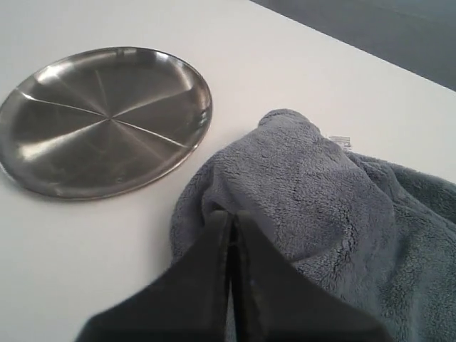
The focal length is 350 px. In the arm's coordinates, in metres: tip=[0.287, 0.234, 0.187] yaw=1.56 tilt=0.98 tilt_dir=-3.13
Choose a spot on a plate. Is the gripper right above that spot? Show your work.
Plate: at (100, 117)
Spot straight below the gripper: below the picture
Gap right in the picture ≈ -0.167 m
Gap up in the picture ≈ 0.263 m
Picture right, in the arm's axes = (cos(yaw), sin(yaw)) = (cos(1.56), sin(1.56)) = (0.011, 1.000)
Picture up, in the arm's axes = (-sin(yaw), cos(yaw)) = (-1.000, 0.011)
Move = gap right * picture right + gap up * picture up = -0.167 * (0.011, 1.000) + 0.263 * (-1.000, 0.011) = (-0.265, -0.164) m
Goal = tip + move = (0.287, 0.234) + (-0.265, -0.164) = (0.022, 0.070) m
Length of the move = sqrt((-0.265)^2 + (-0.164)^2) = 0.312 m
Lined up (within 0.02 m)? 0.312 >= 0.02, so no
